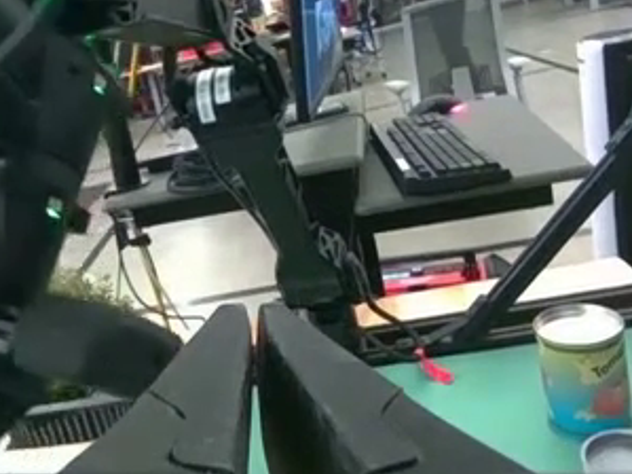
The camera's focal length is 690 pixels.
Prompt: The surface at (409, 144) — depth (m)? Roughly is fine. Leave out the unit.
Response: 1.32

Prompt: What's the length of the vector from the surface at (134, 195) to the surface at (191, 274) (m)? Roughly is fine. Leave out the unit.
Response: 2.24

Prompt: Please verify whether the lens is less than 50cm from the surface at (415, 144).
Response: nope

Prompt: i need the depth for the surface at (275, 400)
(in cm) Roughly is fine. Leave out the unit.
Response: 9

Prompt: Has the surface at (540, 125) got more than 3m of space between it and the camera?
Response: nope

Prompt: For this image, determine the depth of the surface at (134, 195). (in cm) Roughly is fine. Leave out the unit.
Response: 118

